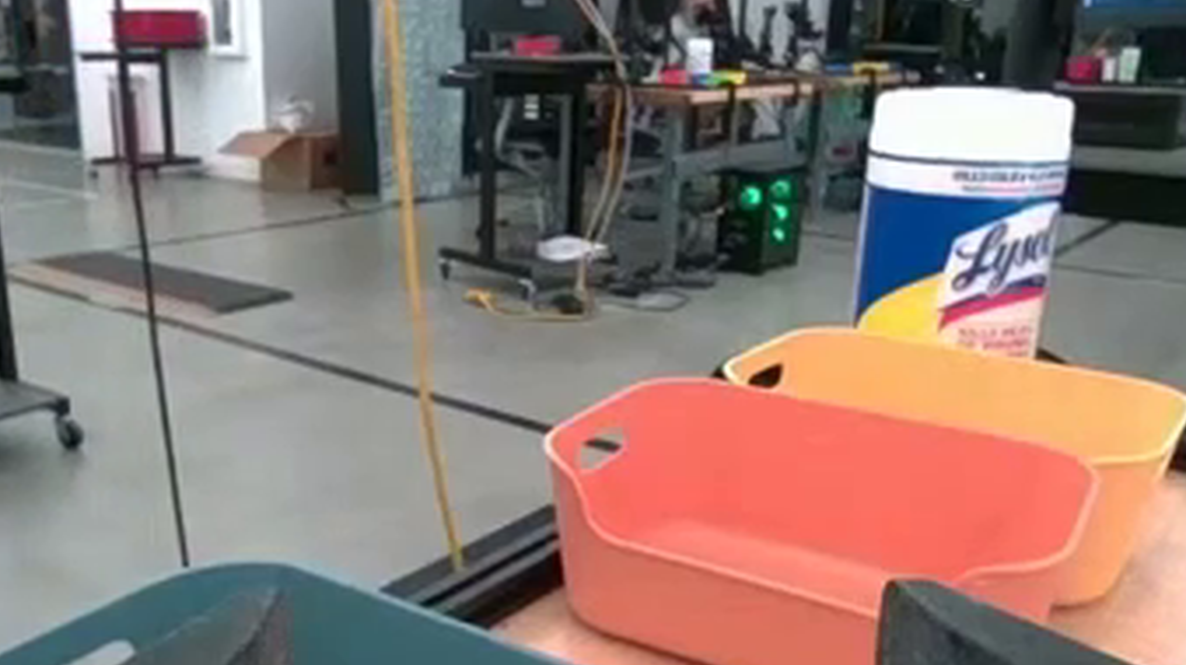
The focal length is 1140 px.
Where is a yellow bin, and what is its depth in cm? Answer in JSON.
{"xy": [1110, 418], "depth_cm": 57.7}
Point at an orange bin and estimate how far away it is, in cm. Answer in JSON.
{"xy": [767, 502], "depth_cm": 55.7}
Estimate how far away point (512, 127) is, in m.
4.41
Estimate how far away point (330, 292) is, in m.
3.81
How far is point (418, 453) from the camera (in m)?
2.58
